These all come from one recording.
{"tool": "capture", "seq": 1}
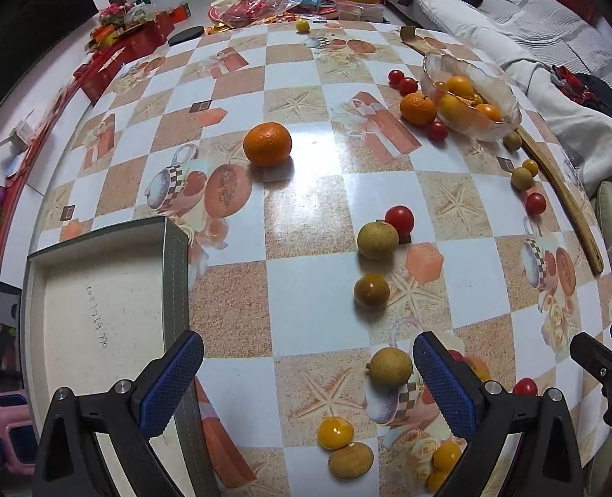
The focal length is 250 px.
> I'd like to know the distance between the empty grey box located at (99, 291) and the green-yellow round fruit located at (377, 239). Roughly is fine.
23 centimeters
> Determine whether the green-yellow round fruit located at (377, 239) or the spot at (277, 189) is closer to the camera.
the green-yellow round fruit located at (377, 239)
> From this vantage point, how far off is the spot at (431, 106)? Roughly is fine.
19 centimeters
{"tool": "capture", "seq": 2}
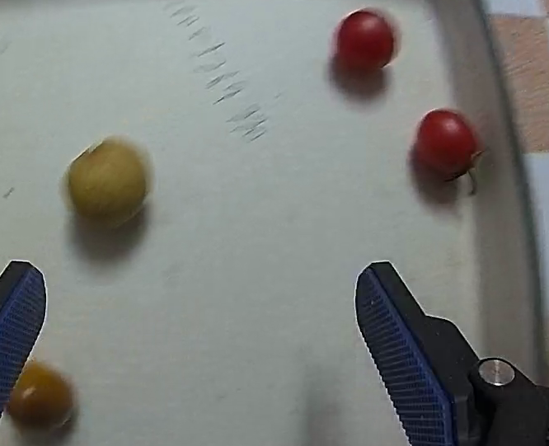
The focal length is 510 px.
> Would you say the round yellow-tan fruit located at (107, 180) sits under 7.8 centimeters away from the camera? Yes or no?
no
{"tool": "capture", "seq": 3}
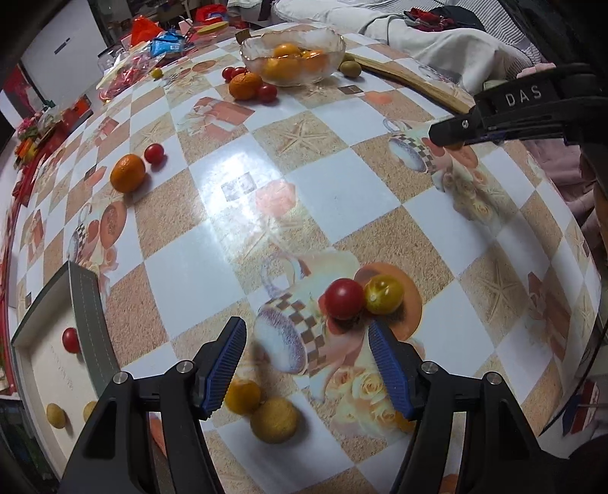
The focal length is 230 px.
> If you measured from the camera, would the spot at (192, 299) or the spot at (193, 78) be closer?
the spot at (192, 299)
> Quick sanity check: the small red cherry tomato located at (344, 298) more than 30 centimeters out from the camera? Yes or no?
no
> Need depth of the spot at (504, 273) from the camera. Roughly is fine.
14 centimeters
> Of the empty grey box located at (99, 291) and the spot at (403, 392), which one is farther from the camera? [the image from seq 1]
the empty grey box located at (99, 291)
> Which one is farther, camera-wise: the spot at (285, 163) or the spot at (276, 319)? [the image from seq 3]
the spot at (285, 163)
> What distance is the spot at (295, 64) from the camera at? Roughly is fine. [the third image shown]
17 centimeters
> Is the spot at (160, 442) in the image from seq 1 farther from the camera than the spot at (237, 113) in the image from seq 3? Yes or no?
no
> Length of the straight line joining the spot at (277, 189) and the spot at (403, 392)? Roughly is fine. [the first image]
18 centimeters
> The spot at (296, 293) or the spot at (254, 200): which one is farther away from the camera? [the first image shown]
the spot at (254, 200)
